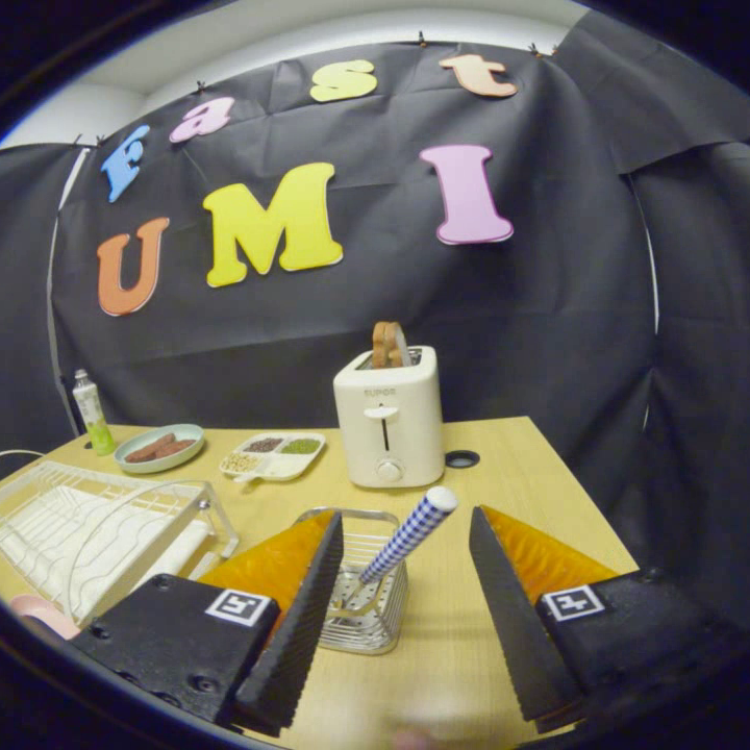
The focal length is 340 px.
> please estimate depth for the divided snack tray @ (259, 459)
48.7 centimetres
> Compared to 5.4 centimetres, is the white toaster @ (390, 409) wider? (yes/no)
yes
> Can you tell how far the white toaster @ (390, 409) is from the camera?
36.2 centimetres
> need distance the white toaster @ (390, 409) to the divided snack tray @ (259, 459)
27.2 centimetres
